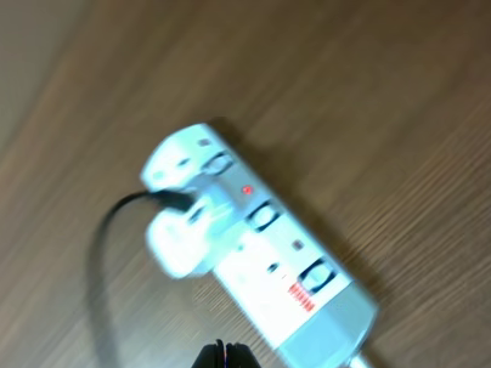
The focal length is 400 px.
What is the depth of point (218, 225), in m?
0.25
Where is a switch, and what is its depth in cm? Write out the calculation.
Pixel: (319, 275)
Edge pixels: (304, 287), (328, 266)
Size in the image = √((328 - 304)² + (287 - 266)²) = 32 px
Physical size ≈ 2.0 cm
Distance = focal length · physical size / size in the image = 400 · 2.0 / 32 = 25.0 cm
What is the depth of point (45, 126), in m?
0.43
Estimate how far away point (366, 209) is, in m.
0.26
